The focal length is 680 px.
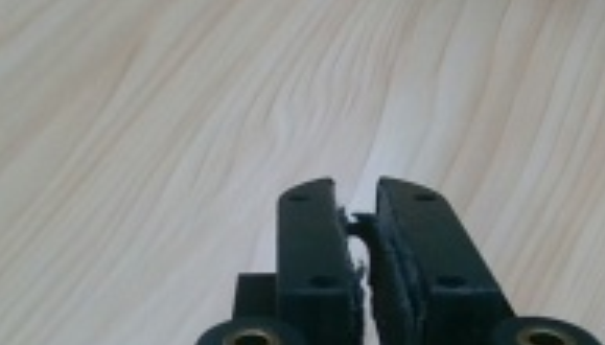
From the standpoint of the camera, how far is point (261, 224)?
0.21 metres

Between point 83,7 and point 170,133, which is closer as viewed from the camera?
point 170,133

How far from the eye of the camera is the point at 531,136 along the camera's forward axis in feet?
0.71

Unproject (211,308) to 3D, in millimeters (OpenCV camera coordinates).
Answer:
(-26, 39, 194)

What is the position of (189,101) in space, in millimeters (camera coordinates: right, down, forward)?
(-41, -25, 251)

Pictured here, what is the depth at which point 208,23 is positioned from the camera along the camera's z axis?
27.8cm

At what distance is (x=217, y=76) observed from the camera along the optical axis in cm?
25.7

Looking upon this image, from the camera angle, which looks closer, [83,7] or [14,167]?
[14,167]

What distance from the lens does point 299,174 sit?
0.726 ft

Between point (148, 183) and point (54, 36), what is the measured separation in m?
0.10

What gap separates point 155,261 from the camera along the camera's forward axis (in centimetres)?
20.8

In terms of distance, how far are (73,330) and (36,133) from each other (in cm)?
8.9

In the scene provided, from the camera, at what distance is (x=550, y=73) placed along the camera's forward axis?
0.23 meters

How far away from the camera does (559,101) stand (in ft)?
0.73

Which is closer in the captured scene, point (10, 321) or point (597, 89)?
point (10, 321)

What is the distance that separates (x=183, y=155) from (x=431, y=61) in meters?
0.09

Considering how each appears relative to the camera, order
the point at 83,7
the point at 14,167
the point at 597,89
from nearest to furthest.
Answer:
1. the point at 597,89
2. the point at 14,167
3. the point at 83,7

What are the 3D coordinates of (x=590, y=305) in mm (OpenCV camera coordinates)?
(76, 35, 176)

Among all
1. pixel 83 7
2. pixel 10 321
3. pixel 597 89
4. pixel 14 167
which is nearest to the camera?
pixel 10 321

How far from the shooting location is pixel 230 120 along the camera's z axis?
0.24 meters

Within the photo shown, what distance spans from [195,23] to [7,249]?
0.12m

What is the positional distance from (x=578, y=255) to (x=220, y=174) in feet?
0.37

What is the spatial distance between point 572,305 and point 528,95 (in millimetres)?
78
